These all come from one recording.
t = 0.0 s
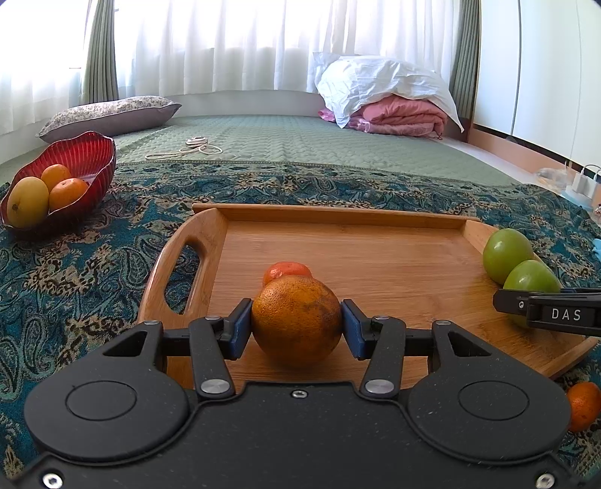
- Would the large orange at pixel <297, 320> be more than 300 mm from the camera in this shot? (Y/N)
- N
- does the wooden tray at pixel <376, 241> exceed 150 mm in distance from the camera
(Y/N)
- Y
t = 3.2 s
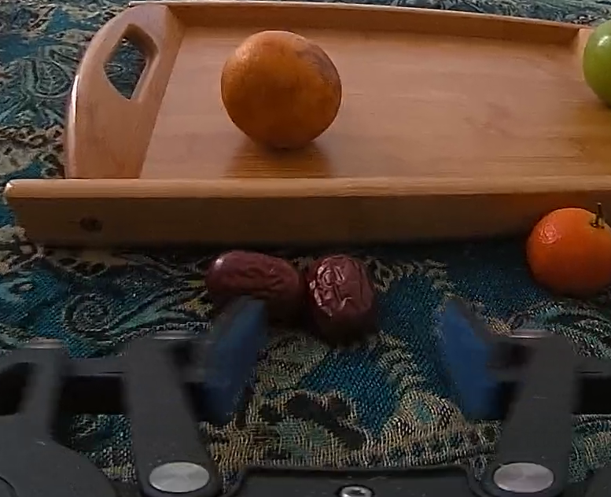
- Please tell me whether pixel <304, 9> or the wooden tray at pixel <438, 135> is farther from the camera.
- My answer is pixel <304, 9>.
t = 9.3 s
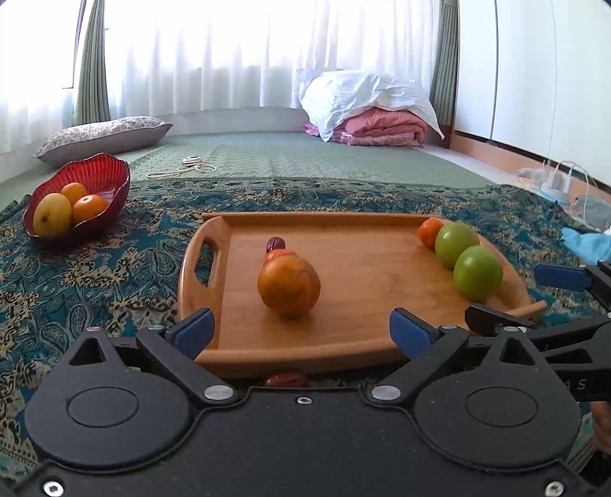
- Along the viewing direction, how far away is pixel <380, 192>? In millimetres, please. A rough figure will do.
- That's 611 mm.
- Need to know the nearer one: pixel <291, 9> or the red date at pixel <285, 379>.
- The red date at pixel <285, 379> sits closer.
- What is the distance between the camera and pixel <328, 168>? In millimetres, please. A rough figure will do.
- Close to 839 mm.
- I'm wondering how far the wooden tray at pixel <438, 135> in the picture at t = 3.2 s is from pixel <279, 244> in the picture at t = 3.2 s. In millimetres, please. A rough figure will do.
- Around 113 mm, point to point.
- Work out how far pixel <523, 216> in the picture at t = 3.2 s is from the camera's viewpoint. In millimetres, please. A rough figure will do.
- 211 mm, roughly.
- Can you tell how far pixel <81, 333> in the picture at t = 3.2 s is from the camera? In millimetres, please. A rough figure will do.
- 172 mm, roughly.
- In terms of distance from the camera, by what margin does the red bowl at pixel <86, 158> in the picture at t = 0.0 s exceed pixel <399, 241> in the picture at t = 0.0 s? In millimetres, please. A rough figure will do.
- By about 65 mm.
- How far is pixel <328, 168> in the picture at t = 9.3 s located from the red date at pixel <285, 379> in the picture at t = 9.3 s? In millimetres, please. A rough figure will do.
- Straight line: 742 mm.
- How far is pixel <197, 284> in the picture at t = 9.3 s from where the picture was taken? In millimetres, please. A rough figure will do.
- Its depth is about 236 mm.
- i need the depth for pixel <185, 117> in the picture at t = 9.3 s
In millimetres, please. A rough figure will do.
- 1481 mm from the camera.
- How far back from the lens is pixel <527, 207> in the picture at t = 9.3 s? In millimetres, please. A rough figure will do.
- Around 632 mm.
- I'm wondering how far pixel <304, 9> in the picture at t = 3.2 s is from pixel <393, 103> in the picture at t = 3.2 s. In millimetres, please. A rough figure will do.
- About 141 mm apart.
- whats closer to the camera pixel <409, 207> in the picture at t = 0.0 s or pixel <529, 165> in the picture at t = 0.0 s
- Should be pixel <409, 207> in the picture at t = 0.0 s.
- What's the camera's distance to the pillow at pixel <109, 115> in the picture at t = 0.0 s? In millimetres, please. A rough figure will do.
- Close to 908 mm.
